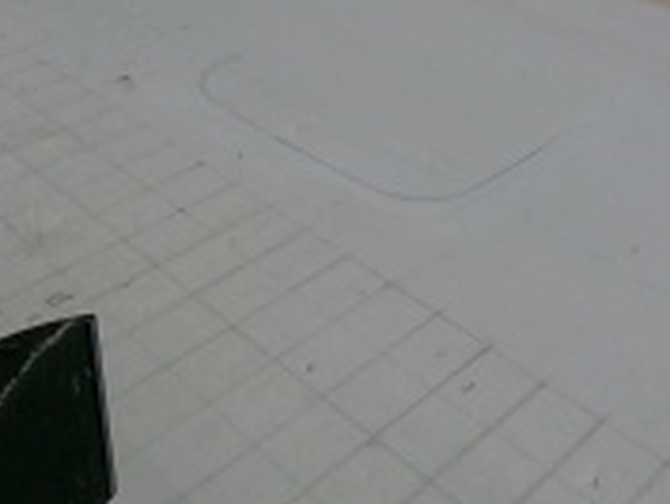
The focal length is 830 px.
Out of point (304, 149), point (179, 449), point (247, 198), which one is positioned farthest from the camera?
point (304, 149)

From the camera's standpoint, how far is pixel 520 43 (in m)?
0.394

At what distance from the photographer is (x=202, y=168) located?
0.312 metres

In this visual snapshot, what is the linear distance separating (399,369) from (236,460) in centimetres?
5.3

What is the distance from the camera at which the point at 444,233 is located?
27.9 centimetres

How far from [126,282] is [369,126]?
4.87 inches

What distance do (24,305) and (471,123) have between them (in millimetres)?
184

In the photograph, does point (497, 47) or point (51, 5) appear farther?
point (51, 5)

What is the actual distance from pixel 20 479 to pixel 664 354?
199 millimetres

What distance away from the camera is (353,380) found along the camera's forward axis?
0.226 metres

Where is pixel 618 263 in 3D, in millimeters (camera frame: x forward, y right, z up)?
(266, 92, -4)

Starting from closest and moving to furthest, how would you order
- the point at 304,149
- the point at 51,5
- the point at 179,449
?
the point at 179,449 < the point at 304,149 < the point at 51,5

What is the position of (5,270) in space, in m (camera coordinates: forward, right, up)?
(0.265, -0.105, -0.006)

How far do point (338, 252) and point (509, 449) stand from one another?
93mm

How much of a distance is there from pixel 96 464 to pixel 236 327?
145mm

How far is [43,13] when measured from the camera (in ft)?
1.396

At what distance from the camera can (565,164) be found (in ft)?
1.023

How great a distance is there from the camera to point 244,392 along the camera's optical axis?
0.223m

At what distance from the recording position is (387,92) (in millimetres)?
357

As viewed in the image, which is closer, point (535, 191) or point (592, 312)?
point (592, 312)

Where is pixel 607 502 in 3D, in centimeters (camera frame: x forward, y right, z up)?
(19.3, 6.6, -6.1)

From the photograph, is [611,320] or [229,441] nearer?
[229,441]

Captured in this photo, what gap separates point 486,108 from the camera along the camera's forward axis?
0.347 metres
